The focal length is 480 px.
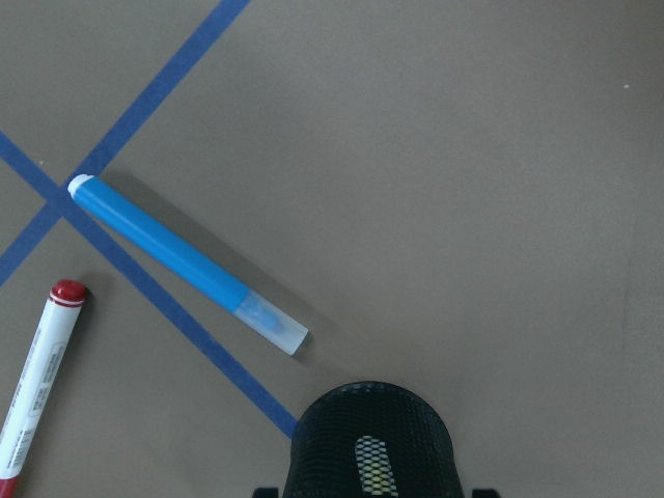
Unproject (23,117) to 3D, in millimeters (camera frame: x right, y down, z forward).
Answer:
(-152, -64, 235)

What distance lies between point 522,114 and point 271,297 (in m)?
0.146

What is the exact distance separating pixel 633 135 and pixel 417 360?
14.3cm

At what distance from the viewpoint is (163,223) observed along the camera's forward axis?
0.779 feet

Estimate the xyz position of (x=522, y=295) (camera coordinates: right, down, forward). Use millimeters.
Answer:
(91, 23, 228)

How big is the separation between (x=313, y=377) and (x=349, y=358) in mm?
21

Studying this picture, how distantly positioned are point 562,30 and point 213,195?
0.177 metres

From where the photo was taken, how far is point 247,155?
9.04 inches

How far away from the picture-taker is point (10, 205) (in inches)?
9.52

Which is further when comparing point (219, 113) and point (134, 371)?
point (134, 371)

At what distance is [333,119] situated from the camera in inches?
8.82

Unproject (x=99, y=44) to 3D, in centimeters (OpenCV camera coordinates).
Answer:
(-11.1, -9.7, 22.7)

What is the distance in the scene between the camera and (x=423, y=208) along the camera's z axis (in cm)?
22.7

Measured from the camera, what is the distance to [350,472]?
187 mm

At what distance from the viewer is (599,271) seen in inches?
8.82

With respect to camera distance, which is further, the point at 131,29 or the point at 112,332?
the point at 112,332

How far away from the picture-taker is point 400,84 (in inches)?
8.65

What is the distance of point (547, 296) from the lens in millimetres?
227

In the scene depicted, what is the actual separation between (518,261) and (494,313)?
0.090ft

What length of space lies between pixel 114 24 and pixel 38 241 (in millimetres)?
114

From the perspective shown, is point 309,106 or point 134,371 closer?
point 309,106
